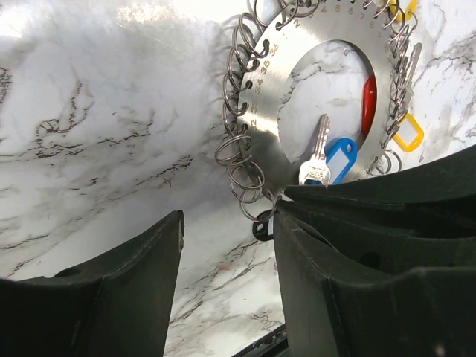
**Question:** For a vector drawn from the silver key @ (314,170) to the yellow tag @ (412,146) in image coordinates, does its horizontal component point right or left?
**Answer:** Right.

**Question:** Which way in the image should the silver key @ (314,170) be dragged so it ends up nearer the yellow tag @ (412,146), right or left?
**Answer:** Right.

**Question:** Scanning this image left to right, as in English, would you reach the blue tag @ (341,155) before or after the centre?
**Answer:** After.

